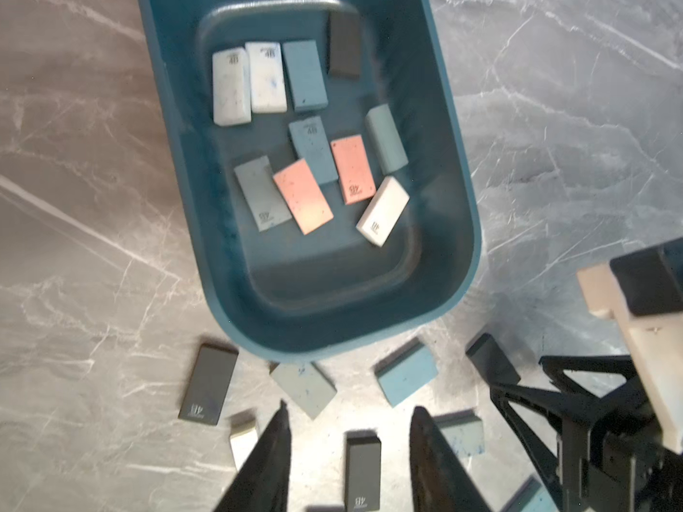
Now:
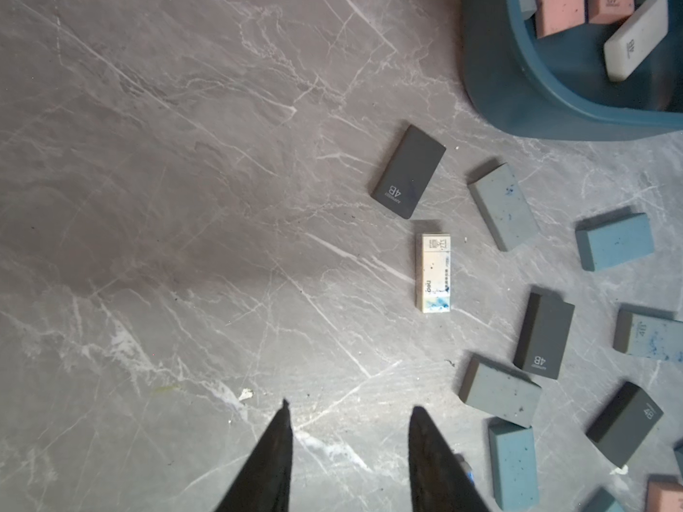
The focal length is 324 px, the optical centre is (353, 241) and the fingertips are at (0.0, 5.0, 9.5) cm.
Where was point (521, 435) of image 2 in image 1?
out of view
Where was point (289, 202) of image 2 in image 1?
[104, 444]
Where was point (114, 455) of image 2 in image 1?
out of view
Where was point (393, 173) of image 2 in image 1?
[193, 392]
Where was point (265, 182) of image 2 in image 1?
[76, 434]
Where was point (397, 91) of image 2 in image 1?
[188, 312]
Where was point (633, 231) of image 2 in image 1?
[417, 363]
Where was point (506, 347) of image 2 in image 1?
[335, 493]
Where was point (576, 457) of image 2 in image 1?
out of view
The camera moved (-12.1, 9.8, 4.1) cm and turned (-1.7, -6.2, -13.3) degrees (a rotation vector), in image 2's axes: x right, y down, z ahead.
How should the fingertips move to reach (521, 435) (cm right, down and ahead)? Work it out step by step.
Match in image 1: out of view, so can't triangulate
Depth by eye ≈ 19.4 cm
Right of the camera ≈ 10.1 cm
Down from the camera ≈ 10.9 cm
From the fingertips = (right, down, depth) - fingertips = (10.1, 10.9, 19.4) - (0.0, 5.0, 9.5) = (10.1, 5.9, 9.9) cm
Would closing now pinch that exact spot? no
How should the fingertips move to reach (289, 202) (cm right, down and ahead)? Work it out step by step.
Match in image 1: (104, 444)
Lens distortion: small
Without the rotation = (104, 444) rotated by (1.7, 6.2, 13.3) degrees = (124, 363)
Shift in x = 124 - 289 = -165 px
Pixels from centre = 124 - 353 = -229 px
Depth = (focal length · move right - pixels from centre · move ahead) / shift = (324 · (-12.1) - (-229) · 4.1) / (-165) = (-3920.4 - (-938.9)) / (-165) = -2981.5 / (-165) = 18.1 cm
Right of the camera ≈ -3.6 cm
Down from the camera ≈ -2.0 cm
From the fingertips = (right, down, depth) - fingertips = (-3.6, -2.0, 18.1) - (0.0, 5.0, 9.5) = (-3.6, -7.0, 8.6) cm
Would closing now pinch that exact spot? no
